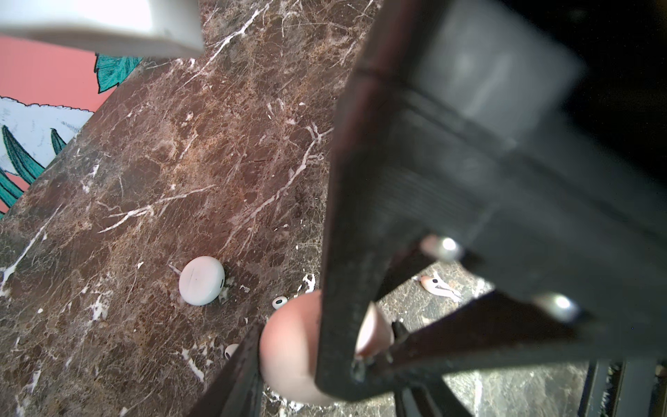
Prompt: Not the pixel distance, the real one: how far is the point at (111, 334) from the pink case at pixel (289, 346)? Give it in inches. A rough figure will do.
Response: Approx. 13 in.

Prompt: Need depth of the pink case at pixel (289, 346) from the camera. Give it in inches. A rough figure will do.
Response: Approx. 3 in.

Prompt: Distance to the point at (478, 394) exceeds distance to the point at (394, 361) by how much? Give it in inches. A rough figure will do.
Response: Approx. 6 in.

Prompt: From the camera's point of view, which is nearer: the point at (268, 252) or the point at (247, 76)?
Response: The point at (268, 252).

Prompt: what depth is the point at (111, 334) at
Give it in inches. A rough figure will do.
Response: Approx. 11 in.

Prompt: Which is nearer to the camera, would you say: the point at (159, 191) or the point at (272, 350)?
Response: The point at (272, 350).

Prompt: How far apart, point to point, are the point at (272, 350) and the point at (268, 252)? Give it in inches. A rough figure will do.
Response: Approx. 8 in.

